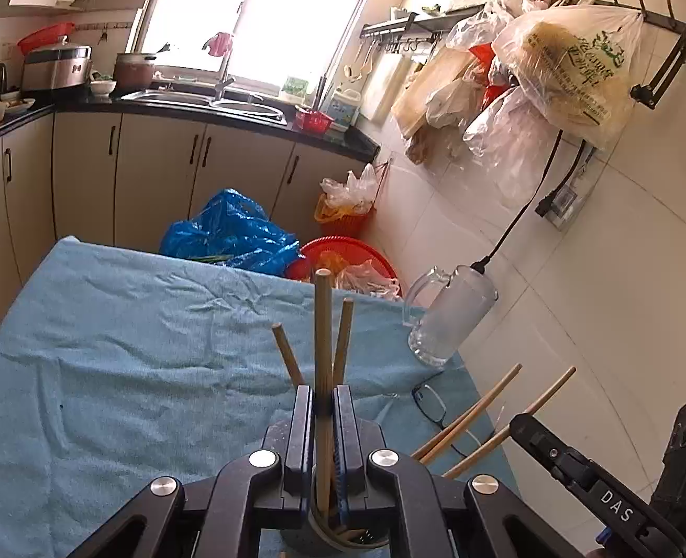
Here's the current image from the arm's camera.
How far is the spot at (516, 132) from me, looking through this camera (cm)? 54.8 cm from the camera.
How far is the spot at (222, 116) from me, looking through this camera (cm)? 107.5 cm from the camera.
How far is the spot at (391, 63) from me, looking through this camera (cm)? 123.8 cm from the camera.
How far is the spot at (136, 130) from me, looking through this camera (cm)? 99.0 cm from the camera.
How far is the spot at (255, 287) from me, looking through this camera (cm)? 46.8 cm from the camera.
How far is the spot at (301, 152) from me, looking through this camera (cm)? 124.7 cm from the camera.
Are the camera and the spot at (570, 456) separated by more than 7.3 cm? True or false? true
